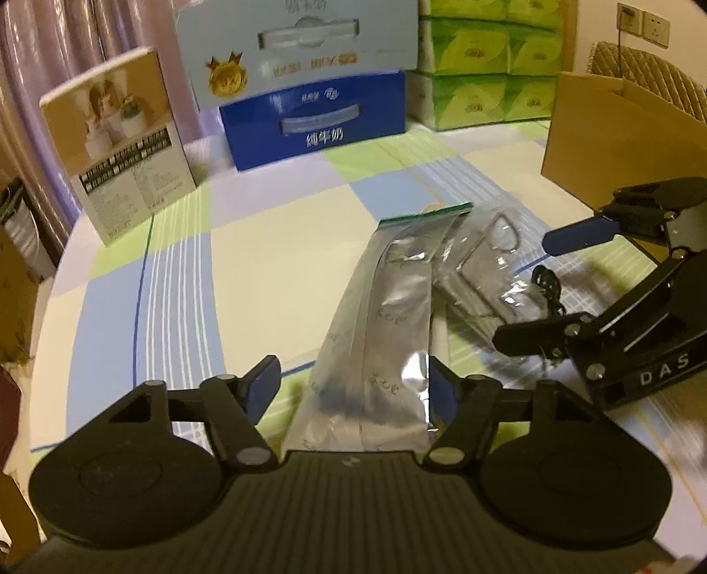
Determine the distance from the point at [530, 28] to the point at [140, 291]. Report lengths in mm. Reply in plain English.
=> I'd say 591 millimetres.
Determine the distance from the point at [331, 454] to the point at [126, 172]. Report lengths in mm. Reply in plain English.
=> I'd say 348 millimetres.
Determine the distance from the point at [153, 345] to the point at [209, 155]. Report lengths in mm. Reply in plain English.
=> I'd say 317 millimetres.
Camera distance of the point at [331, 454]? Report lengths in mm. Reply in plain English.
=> Its depth is about 62 millimetres.
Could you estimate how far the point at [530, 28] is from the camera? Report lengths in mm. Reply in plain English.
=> I'd estimate 319 millimetres.
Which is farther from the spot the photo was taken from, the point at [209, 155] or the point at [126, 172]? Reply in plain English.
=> The point at [209, 155] is the farther one.
